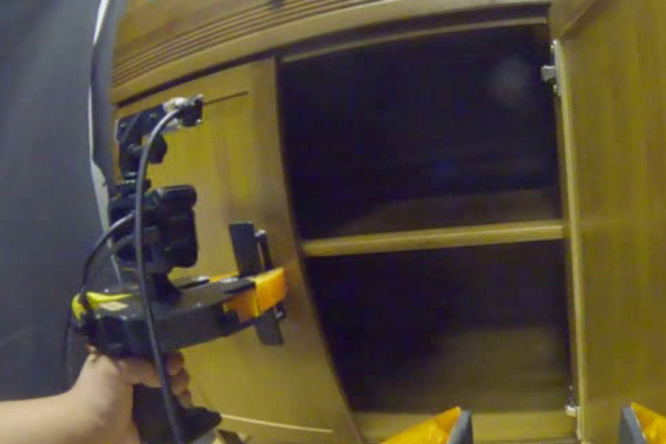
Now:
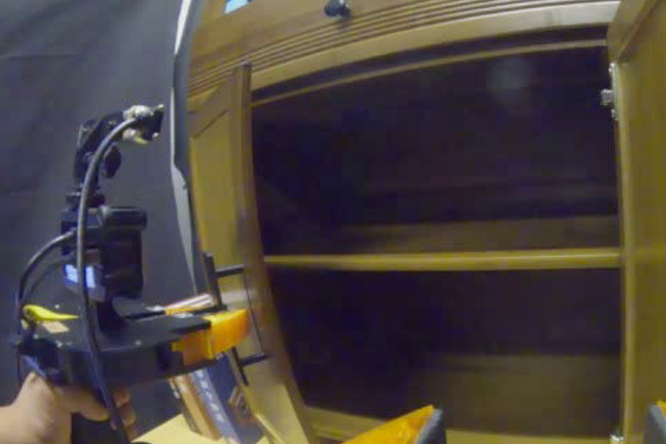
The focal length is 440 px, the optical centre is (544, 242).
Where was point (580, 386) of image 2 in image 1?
[532, 356]
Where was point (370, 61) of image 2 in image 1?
[305, 42]
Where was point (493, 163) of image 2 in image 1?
[420, 143]
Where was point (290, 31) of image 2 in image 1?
[220, 13]
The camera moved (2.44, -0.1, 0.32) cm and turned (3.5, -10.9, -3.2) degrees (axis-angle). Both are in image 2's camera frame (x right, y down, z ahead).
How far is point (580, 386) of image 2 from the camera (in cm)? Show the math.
Match in image 1: (532, 356)
Lens distortion: too large to triangulate
Depth ≈ 65.2 cm
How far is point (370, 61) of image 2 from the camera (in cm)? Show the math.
Match in image 1: (305, 42)
Lens distortion: too large to triangulate
Depth ≈ 36.1 cm
